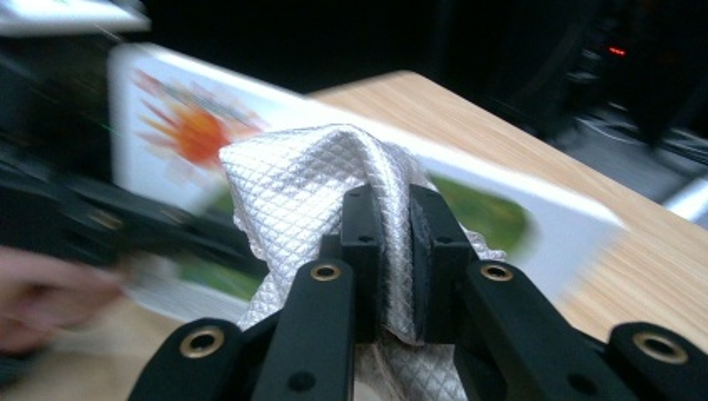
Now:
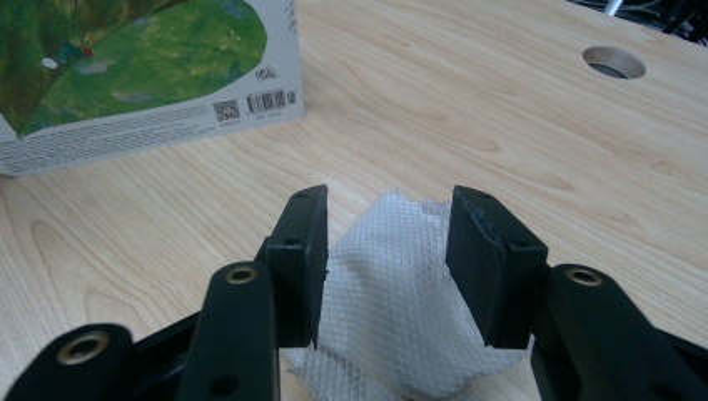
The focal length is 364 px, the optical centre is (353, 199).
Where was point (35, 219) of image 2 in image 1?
out of view
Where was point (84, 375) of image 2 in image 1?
on the gripper
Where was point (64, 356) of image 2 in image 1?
on the gripper
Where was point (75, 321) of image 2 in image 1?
out of view
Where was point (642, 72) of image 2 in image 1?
out of view
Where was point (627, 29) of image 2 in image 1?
out of view
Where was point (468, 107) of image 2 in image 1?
hidden
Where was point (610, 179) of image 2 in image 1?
out of view
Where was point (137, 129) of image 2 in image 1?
hidden
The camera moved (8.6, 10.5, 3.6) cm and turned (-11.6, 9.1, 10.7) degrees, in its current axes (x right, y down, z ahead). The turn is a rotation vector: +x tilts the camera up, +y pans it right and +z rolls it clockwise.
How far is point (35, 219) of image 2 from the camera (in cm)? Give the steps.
In image 1: out of view, so can't triangulate
Depth ~ 19.3 cm
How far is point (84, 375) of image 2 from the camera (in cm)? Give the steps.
In image 1: it moves with the camera, so can't triangulate
Depth ~ 4.9 cm
